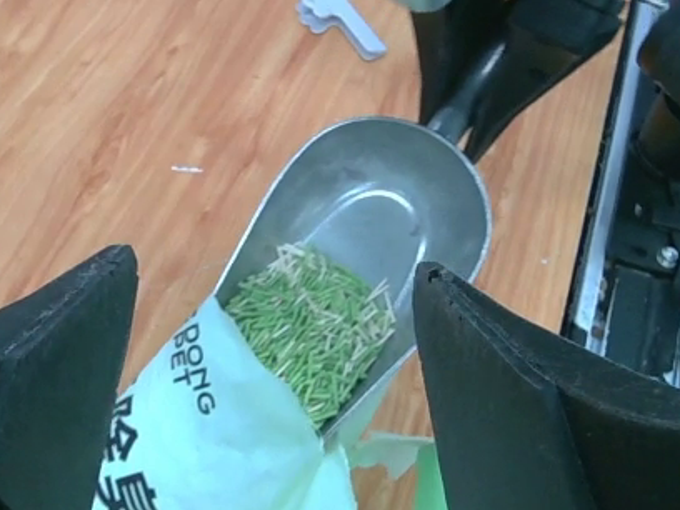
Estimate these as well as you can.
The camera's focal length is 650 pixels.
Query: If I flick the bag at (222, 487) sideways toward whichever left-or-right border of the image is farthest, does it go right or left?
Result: right
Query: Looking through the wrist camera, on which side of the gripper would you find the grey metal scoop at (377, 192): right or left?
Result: right
